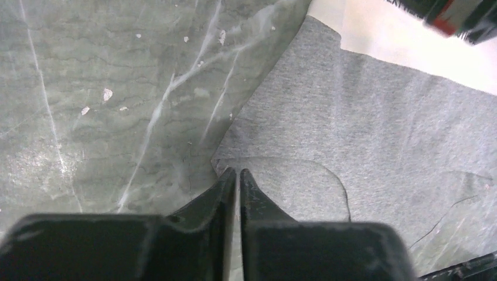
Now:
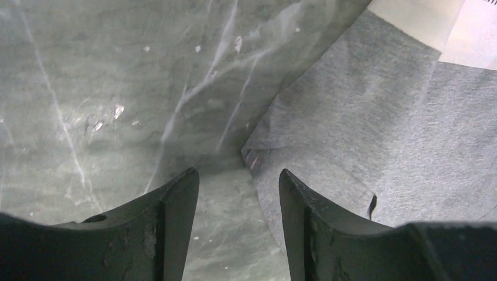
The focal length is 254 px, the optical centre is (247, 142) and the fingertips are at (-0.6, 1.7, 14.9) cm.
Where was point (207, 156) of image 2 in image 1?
[193, 145]
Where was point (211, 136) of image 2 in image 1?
[196, 125]
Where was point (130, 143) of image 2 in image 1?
[116, 129]
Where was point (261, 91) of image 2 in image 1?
[243, 82]
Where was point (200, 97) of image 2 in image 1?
[187, 85]
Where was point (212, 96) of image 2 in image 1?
[198, 85]
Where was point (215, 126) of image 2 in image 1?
[201, 114]
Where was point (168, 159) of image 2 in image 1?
[154, 148]
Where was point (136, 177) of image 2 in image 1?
[121, 167]
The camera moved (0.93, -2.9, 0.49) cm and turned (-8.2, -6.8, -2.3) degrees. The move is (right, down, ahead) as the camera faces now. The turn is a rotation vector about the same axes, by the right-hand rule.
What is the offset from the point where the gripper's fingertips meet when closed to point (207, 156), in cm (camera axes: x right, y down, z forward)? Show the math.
In image 1: (193, 145)
Lens distortion: small
Without the rotation = (193, 145) rotated by (8.2, 6.8, 2.3) degrees = (224, 107)
Shift in y = 107 − 156 = -49 px
Pixels from centre = 107 − 142 = -35 px
Depth = (focal length × move down − pixels from centre × move ahead) / shift = (254 × (-2.9) − (-35) × 0.49) / (-49) = (-736.6 − (-17.15)) / (-49) = -719.45 / (-49) = 14.7 cm
Right of the camera = (x − centre x) × depth / focal length = (207 − 247) × 14.7 / 254 = -2.3 cm
Down from the camera = (y − centre y) × depth / focal length = (156 − 142) × 14.7 / 254 = 0.8 cm
Offset = (right, down, depth) − fingertips = (-2.3, 0.8, 14.7) − (-0.6, 1.7, 14.9) = (-1.7, -0.9, -0.2) cm
Between the fingers? maybe
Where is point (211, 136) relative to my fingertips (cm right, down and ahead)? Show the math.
In image 1: (196, 125)
Lens distortion: small
Without the rotation = (196, 125) rotated by (8.2, 6.8, 2.3) degrees = (228, 87)
Shift in y = 87 − 136 = -49 px
Pixels from centre = 87 − 142 = -55 px
Depth = (focal length × move down − pixels from centre × move ahead) / shift = (254 × (-2.9) − (-55) × 0.49) / (-49) = (-736.6 − (-26.95)) / (-49) = -709.65 / (-49) = 14.5 cm
Right of the camera = (x − centre x) × depth / focal length = (211 − 247) × 14.5 / 254 = -2.1 cm
Down from the camera = (y − centre y) × depth / focal length = (136 − 142) × 14.5 / 254 = -0.3 cm
Offset = (right, down, depth) − fingertips = (-2.1, -0.3, 14.5) − (-0.6, 1.7, 14.9) = (-1.5, -2.0, -0.4) cm
Between the fingers? maybe
